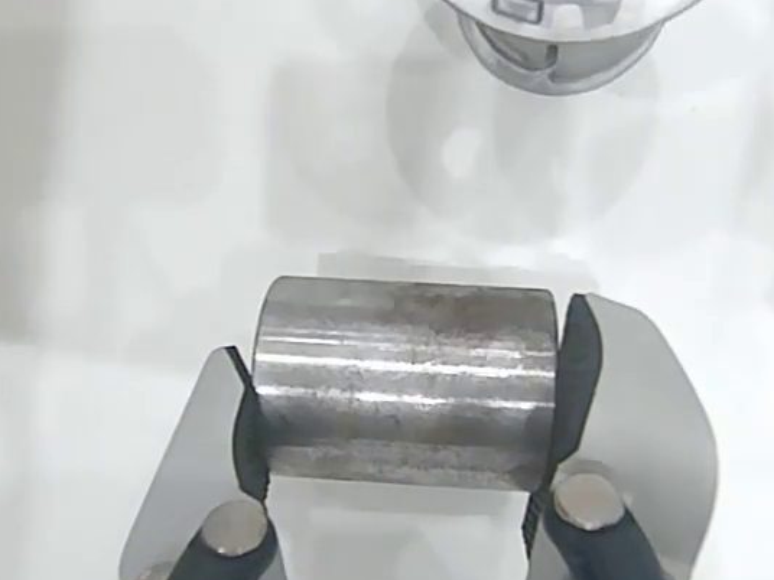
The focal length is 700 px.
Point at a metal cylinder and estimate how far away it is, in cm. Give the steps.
Position in the image: (397, 383)
Endpoints: (253, 374), (553, 391)
Size in pixels = √((553 − 253)² + (391 − 374)²) = 300 px
Actual size ≈ 4.8 cm
Depth = focal length × actual size / size in pixels = 700 × 4.8 / 300 = 11.2 cm
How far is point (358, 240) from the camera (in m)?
0.161
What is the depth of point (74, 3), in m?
0.164
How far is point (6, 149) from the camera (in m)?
0.171
